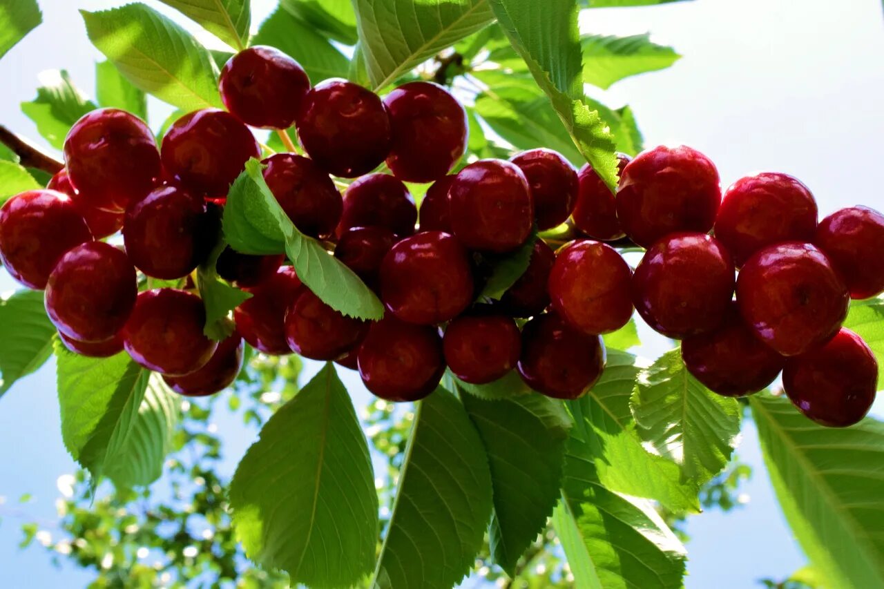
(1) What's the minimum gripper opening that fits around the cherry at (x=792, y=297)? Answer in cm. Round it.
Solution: 2 cm
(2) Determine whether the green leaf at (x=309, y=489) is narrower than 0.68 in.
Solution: no
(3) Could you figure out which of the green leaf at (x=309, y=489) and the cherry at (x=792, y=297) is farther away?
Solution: the green leaf
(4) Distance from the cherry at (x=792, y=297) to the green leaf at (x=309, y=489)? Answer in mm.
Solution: 142 mm
